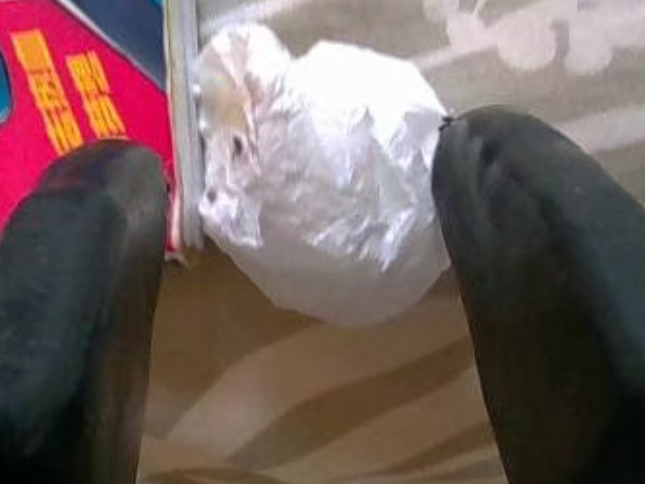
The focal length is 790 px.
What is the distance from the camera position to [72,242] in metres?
0.066

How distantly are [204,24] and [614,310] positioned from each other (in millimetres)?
86

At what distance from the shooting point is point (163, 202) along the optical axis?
10.4 centimetres

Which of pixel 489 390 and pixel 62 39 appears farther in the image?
pixel 62 39

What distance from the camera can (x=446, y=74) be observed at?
0.122 metres

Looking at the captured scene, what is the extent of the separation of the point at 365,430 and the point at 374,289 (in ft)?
0.119

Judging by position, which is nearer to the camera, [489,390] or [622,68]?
[489,390]

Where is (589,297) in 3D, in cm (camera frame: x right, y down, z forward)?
(2.1, 0.4, 6.2)

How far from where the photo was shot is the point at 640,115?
0.394 feet

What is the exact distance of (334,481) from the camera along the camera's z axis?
15.3 centimetres

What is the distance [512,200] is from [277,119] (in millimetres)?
45

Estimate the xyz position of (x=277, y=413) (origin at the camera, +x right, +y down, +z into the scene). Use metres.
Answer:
(-0.009, 0.032, 0.144)

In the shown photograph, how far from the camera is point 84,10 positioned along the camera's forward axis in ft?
0.406

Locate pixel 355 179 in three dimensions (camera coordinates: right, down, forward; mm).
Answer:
(4, -9, 111)

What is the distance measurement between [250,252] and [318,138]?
0.066 ft

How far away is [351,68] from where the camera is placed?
0.116 m

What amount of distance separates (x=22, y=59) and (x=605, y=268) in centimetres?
10.1

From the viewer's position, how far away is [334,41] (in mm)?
124

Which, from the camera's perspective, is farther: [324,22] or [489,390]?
[324,22]

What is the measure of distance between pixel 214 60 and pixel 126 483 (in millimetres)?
64

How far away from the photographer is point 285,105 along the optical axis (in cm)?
11.3
